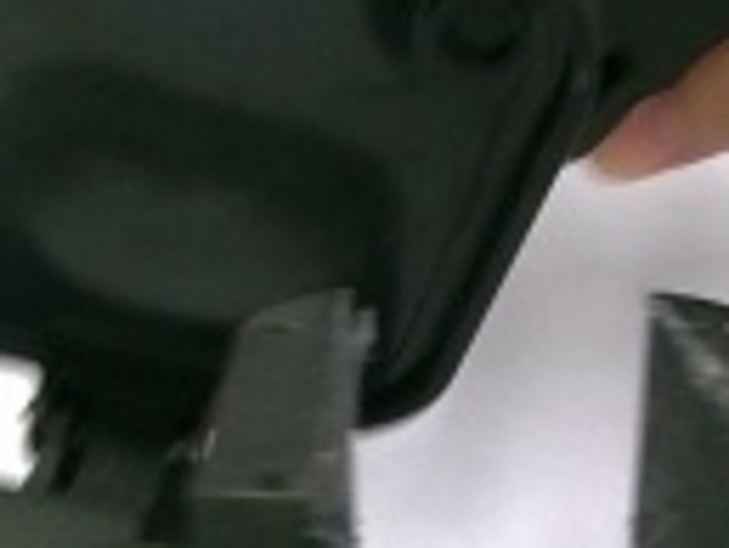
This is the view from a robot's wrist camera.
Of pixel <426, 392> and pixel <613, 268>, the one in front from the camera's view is pixel <426, 392>.
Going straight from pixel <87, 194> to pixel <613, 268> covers 7.6 inches.
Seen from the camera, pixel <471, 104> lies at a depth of 4.7 inches.
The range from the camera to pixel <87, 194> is 5.2 inches.
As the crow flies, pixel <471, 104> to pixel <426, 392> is 1.6 inches.
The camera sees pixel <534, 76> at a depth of 4.6 inches.
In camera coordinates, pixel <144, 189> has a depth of 5.1 inches.
